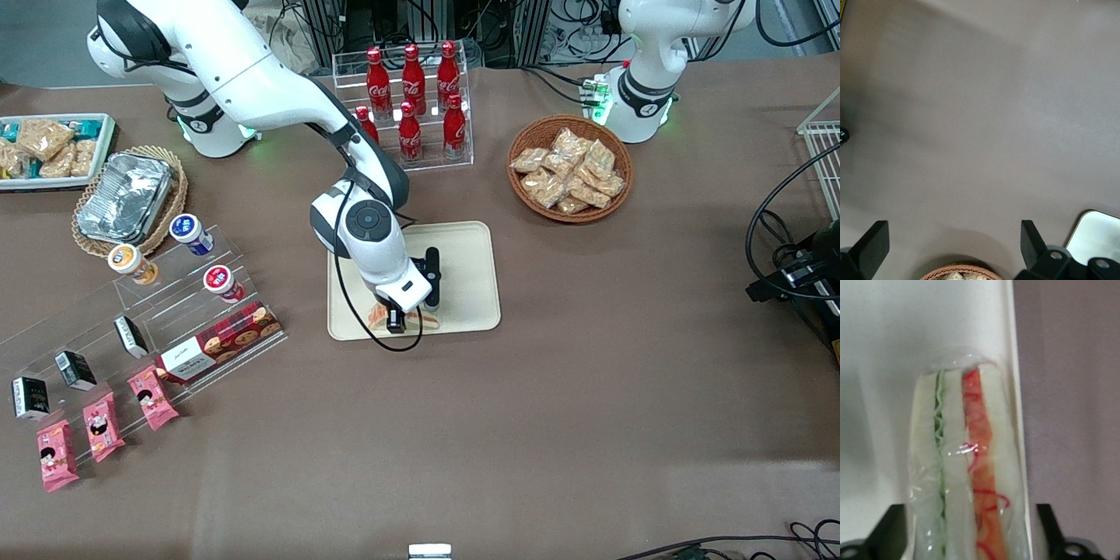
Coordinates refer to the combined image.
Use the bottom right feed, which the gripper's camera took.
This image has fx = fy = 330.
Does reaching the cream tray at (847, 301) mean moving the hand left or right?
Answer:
Relative to my fingers, the cream tray at (847, 301) is on my left.
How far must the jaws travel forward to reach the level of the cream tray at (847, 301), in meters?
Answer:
The approach depth from the fingertips to the cream tray at (847, 301) is about 0.047 meters.
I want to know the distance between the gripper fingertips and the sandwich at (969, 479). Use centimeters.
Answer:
Straight-line range from the fingertips to the sandwich at (969, 479): 1.8 centimeters.
